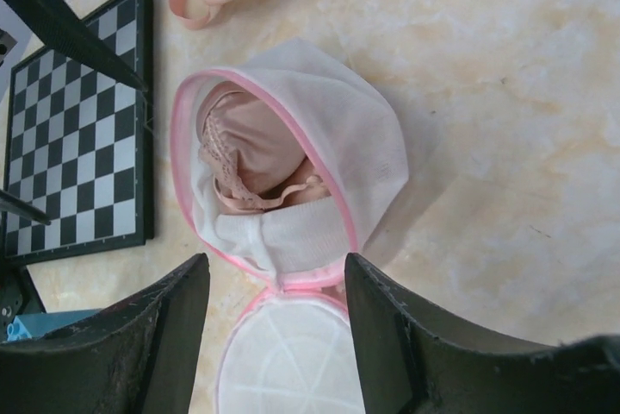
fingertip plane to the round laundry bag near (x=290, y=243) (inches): 2.5
